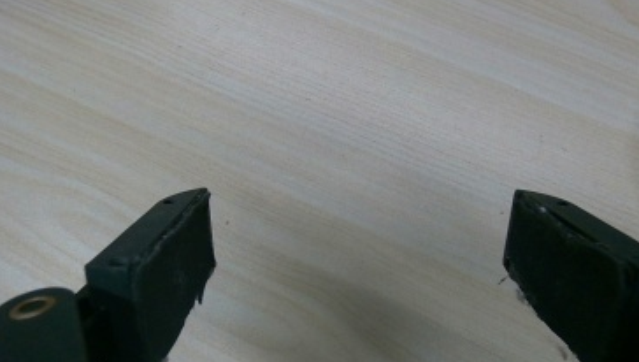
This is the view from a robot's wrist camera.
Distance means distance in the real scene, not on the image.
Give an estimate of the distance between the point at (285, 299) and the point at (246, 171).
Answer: about 5.2 cm
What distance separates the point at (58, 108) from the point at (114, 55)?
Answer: about 3.2 cm
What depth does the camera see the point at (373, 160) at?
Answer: about 15.2 cm
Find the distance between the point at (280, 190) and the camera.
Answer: about 15.0 cm
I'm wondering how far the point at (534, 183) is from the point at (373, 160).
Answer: about 6.4 cm
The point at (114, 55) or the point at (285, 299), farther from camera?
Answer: the point at (114, 55)
